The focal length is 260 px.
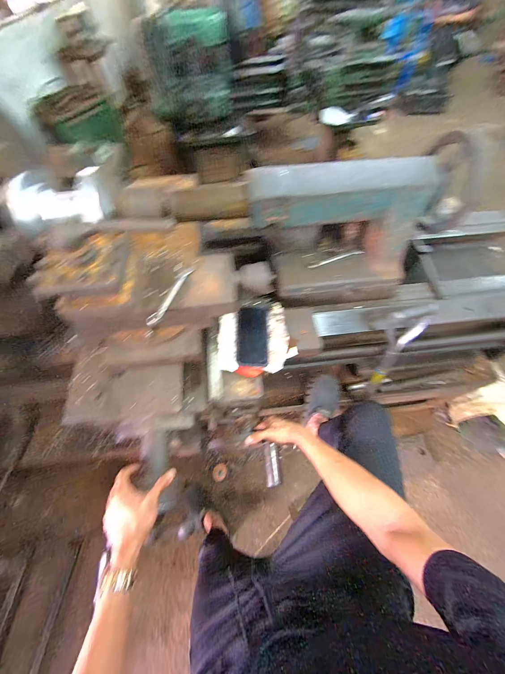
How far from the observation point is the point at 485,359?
3.329 ft

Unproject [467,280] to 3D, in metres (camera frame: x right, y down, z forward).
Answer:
(0.688, -0.180, 0.819)

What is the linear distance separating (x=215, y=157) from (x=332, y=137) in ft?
3.350

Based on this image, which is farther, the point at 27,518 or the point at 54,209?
the point at 27,518

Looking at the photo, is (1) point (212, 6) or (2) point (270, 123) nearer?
(1) point (212, 6)

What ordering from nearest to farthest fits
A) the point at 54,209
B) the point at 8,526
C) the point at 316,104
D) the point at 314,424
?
the point at 54,209 < the point at 314,424 < the point at 8,526 < the point at 316,104

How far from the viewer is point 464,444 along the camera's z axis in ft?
4.293

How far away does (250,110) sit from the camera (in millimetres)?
2062

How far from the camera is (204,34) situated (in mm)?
1673

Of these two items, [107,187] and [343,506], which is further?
[107,187]

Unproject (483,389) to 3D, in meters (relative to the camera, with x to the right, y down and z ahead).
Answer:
(1.099, 0.250, 1.218)

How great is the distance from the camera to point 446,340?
3.289 ft

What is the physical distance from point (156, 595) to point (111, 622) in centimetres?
102.5

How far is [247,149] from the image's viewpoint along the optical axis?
7.519 feet

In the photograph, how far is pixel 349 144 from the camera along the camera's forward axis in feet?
7.314

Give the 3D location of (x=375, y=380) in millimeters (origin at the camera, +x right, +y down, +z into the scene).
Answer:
(421, 150, 878)

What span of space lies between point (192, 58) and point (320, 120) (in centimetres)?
101.3

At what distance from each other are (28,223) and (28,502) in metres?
1.194

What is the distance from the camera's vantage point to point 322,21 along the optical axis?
1641 millimetres

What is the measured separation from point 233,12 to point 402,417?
8.707 feet

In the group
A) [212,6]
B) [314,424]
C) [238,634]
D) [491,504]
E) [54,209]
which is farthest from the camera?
[212,6]

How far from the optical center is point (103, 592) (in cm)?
35.3

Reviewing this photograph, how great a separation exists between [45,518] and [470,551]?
1.861 meters
